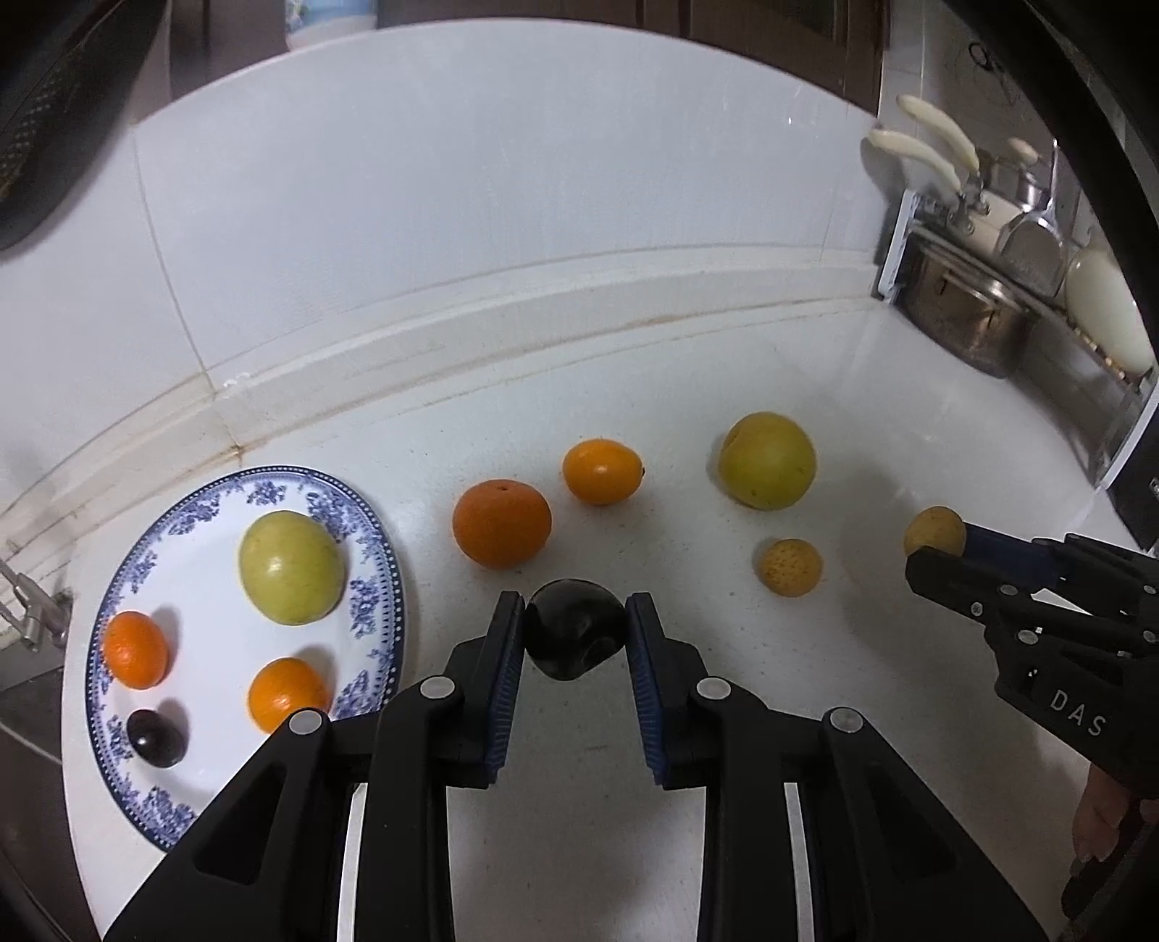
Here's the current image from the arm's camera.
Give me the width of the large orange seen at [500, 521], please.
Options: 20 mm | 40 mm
40 mm
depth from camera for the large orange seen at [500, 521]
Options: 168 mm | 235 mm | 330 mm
168 mm
